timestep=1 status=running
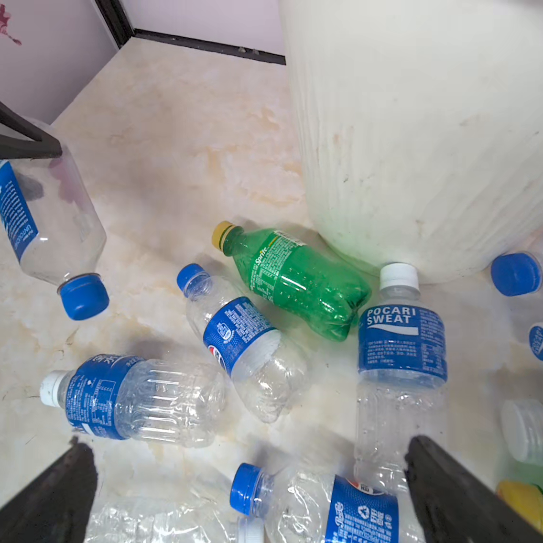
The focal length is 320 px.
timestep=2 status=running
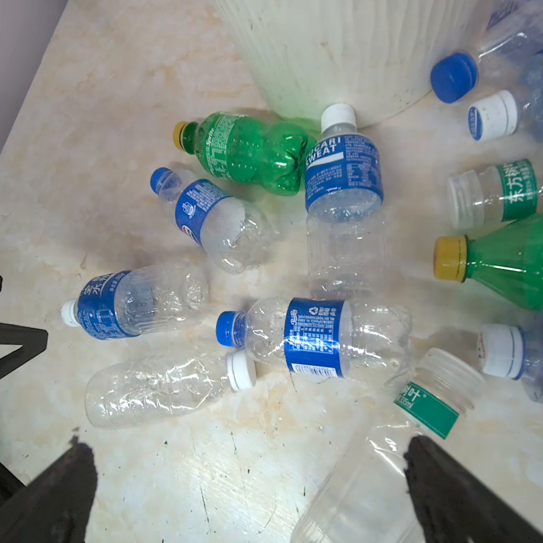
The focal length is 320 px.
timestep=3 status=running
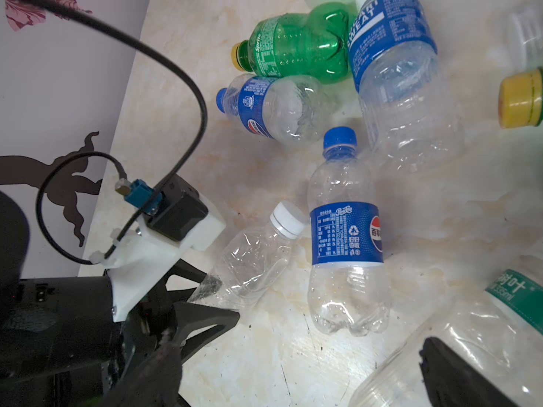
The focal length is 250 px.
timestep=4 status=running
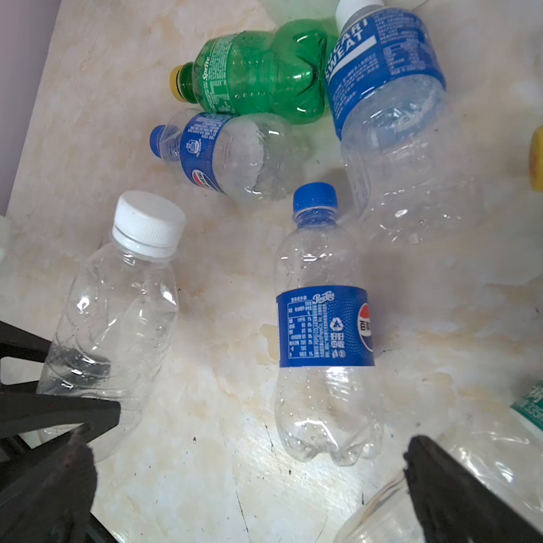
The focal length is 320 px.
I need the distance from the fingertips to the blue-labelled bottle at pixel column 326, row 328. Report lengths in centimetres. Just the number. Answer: 9.5
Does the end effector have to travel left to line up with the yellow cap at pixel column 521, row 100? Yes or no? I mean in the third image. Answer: no
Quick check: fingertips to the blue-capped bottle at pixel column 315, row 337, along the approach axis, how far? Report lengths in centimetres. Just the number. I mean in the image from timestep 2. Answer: 12.6
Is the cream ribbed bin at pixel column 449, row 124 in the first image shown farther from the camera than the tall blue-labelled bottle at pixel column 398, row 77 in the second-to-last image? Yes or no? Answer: no
